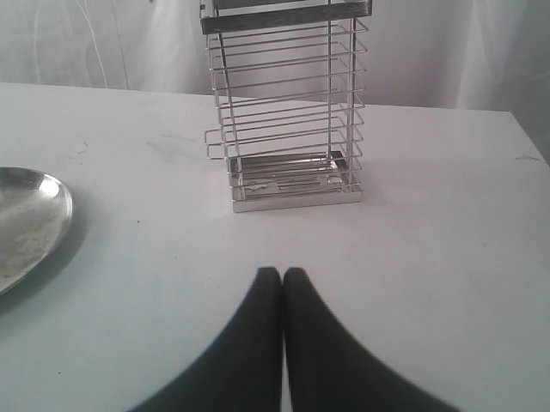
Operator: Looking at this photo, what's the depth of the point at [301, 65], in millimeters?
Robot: It's roughly 771 millimeters from the lens.
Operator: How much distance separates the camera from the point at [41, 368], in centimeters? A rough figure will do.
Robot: I'd say 32 centimeters.
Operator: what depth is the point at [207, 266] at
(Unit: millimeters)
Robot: Around 417 millimeters.
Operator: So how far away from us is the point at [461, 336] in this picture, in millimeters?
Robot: 343 millimeters.
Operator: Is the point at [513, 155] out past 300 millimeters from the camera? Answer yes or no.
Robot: Yes.
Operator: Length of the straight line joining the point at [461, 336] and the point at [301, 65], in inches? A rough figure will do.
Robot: Around 22 inches, point to point.
